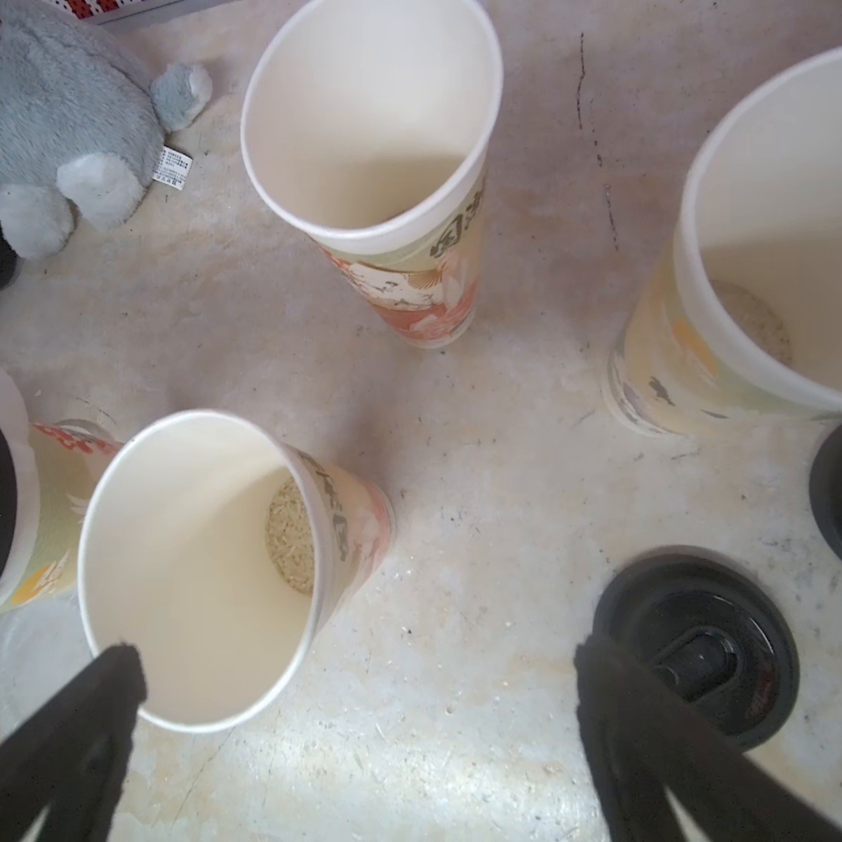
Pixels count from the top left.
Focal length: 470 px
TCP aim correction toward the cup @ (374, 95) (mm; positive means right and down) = +7, -111
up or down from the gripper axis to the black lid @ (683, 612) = down
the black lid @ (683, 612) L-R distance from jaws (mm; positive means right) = +166
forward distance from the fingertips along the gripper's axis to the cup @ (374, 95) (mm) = 165
